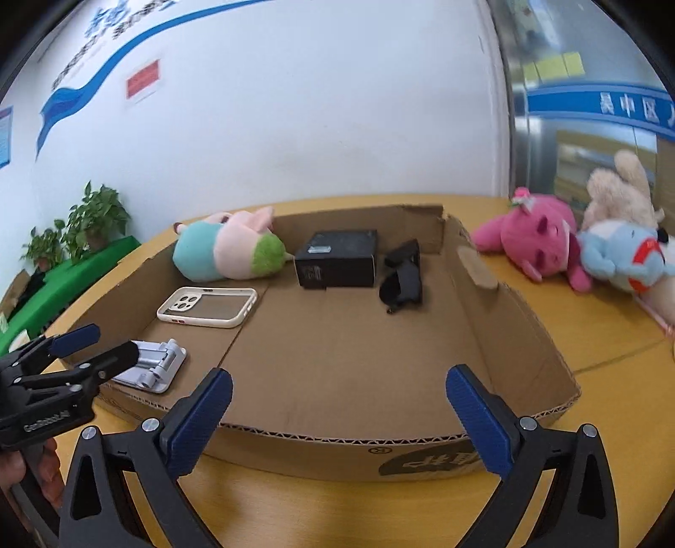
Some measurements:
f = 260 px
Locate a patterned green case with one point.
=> patterned green case not found
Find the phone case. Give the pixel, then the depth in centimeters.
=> <207, 306>, 32.8 cm
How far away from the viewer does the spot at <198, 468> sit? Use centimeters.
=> ~14.1 cm
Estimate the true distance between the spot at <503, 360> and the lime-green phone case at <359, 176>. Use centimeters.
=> not in the image
